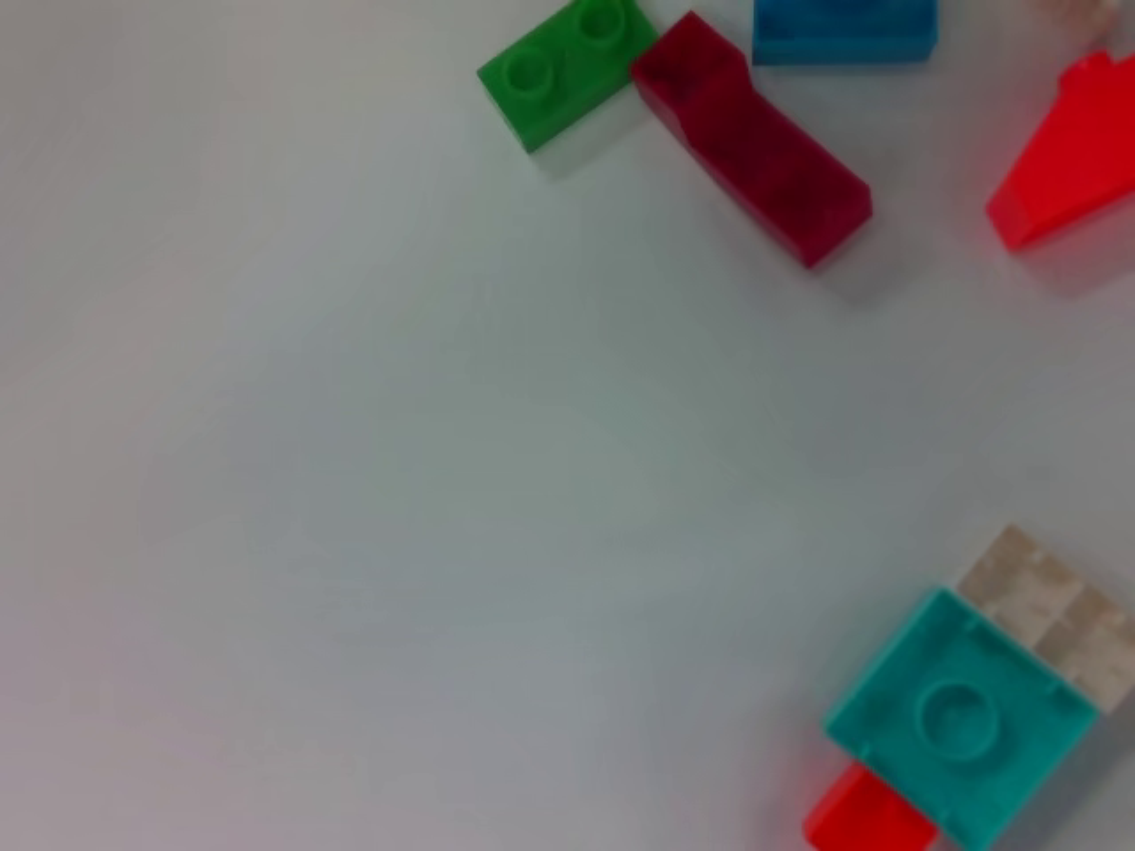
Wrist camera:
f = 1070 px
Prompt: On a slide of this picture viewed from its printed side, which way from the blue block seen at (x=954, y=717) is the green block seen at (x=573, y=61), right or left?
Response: left

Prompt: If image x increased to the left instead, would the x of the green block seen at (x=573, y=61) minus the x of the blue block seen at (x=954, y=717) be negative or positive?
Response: positive

